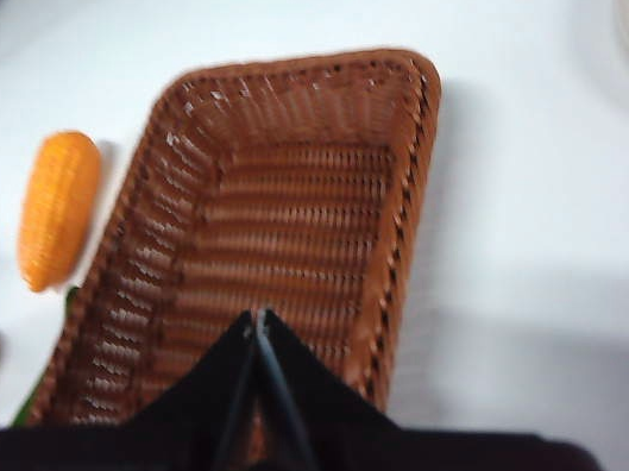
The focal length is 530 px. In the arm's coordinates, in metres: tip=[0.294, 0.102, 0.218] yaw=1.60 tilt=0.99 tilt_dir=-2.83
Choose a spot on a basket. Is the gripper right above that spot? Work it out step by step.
Basket: pixel (274, 186)
Spot straight below the gripper: (401, 465)
Gap right in the picture ≈ -0.062 m
Gap up in the picture ≈ 0.181 m
Picture right, in the arm's axes = (cos(yaw), sin(yaw)) = (cos(1.60), sin(1.60)) = (-0.029, 1.000)
Picture up, in the arm's axes = (-sin(yaw), cos(yaw)) = (-1.000, -0.029)
Move = gap right × picture right + gap up × picture up = -0.062 × (-0.029, 1.000) + 0.181 × (-1.000, -0.029) = (-0.179, -0.067) m
New position = tip + move = (0.294, 0.102) + (-0.179, -0.067) = (0.115, 0.035) m
Distance to move = √((-0.179)² + (-0.067)²) = 0.191 m
Lined up (within 0.02 m)? 0.191 ≥ 0.02, so no
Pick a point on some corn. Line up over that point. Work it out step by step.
Corn: pixel (60, 199)
Spot straight below the gripper: (401, 465)
Gap right in the picture ≈ -0.220 m
Gap up in the picture ≈ 0.187 m
Picture right, in the arm's axes = (cos(yaw), sin(yaw)) = (cos(1.60), sin(1.60)) = (-0.029, 1.000)
Picture up, in the arm's axes = (-sin(yaw), cos(yaw)) = (-1.000, -0.029)
Move = gap right × picture right + gap up × picture up = -0.220 × (-0.029, 1.000) + 0.187 × (-1.000, -0.029) = (-0.181, -0.225) m
New position = tip + move = (0.294, 0.102) + (-0.181, -0.225) = (0.113, -0.123) m
Distance to move = √((-0.181)² + (-0.225)²) = 0.289 m
Already lined up (within 0.02 m)? 0.289 ≥ 0.02, so no
